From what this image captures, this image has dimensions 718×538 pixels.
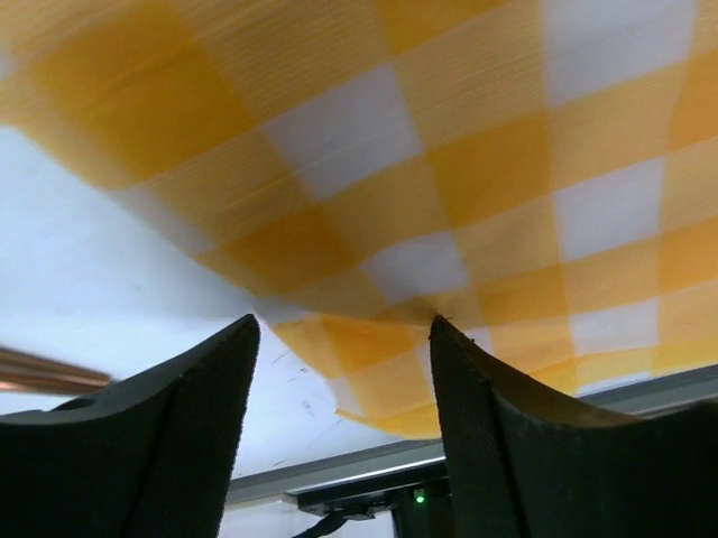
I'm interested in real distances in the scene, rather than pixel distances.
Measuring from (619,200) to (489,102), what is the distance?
0.05 m

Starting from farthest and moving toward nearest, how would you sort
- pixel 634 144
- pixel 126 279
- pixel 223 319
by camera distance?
pixel 223 319 → pixel 126 279 → pixel 634 144

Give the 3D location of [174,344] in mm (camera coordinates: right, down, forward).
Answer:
(-69, 27, 164)

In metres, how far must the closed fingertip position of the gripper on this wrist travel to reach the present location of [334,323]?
0.003

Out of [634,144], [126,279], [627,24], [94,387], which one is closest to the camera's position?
[627,24]

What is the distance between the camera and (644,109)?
0.10 meters

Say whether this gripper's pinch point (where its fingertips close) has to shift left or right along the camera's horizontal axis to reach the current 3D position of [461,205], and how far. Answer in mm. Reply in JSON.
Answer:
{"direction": "right", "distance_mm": 33}

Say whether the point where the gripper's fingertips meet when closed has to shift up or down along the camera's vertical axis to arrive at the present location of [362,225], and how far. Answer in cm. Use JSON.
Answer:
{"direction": "up", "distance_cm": 2.9}

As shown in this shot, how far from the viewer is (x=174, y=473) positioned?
83 millimetres

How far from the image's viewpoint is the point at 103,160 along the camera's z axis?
9.8cm

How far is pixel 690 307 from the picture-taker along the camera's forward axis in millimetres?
153

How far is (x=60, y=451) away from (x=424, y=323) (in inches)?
4.67

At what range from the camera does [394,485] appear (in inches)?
12.65

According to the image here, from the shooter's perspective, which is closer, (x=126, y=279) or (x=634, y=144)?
(x=634, y=144)

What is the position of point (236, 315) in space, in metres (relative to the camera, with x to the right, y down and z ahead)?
(-0.042, 0.015, 0.152)

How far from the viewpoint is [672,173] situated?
109mm

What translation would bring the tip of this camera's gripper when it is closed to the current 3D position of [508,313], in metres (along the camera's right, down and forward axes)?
(0.058, -0.003, 0.003)

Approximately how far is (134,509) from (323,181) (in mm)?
75

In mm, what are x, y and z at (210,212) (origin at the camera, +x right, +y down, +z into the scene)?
(-38, -15, 112)

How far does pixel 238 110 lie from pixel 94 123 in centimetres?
3.1

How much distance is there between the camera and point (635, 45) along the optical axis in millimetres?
83

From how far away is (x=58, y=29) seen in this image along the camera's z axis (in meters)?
0.08

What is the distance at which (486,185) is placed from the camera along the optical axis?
109mm

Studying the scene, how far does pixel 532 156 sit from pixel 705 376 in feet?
0.70

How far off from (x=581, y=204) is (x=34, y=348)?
0.19m

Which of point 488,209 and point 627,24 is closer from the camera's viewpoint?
point 627,24

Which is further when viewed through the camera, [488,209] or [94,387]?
[94,387]
